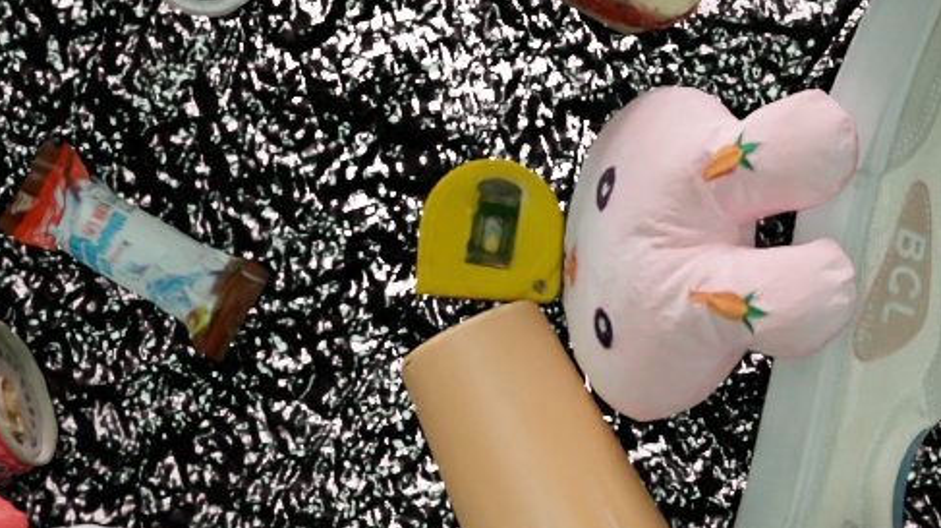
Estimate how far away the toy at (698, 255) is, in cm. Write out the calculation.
Edge pixels: (667, 86), (667, 419)
Physical size ≈ 11.7 cm
Size in pixels = 419 − 86 = 333 px
Focal length ≈ 1770 px
Distance = focal length × physical size ÷ size in pixels = 1770 × 11.7 ÷ 333 = 62.2 cm
